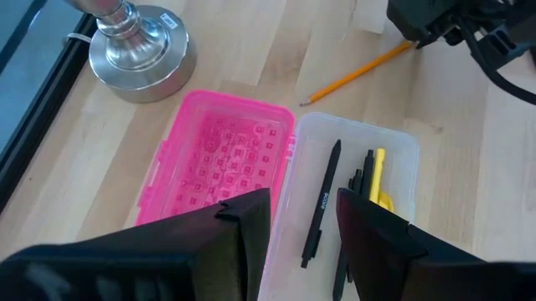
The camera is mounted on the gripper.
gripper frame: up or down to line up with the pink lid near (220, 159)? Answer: Down
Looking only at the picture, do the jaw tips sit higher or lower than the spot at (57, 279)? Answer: Higher
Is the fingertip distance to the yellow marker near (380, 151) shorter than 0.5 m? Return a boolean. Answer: True
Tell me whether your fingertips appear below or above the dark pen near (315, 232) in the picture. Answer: Above
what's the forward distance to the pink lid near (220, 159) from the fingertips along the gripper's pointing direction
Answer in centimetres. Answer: About 20.7 cm
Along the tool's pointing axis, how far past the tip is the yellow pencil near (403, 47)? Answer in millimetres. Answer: About 296 mm
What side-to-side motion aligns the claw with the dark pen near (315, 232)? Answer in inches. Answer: 1.5 in right
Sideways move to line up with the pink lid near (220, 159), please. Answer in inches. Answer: 2.8 in left
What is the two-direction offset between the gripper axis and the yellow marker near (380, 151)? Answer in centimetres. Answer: 11.8 cm right; 5.1 cm down
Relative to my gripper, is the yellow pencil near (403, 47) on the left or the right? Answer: Right
